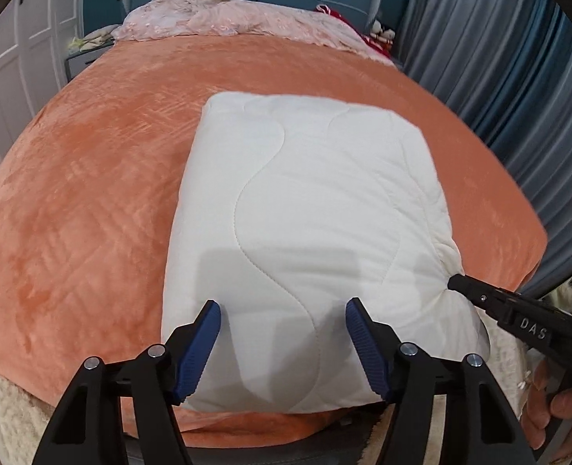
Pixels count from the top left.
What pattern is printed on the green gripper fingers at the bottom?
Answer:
They're black, not green
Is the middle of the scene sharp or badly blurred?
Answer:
Fairly sharp
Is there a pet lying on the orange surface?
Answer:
No, there is no animal on the orange surface.
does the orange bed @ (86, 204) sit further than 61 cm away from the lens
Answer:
No.
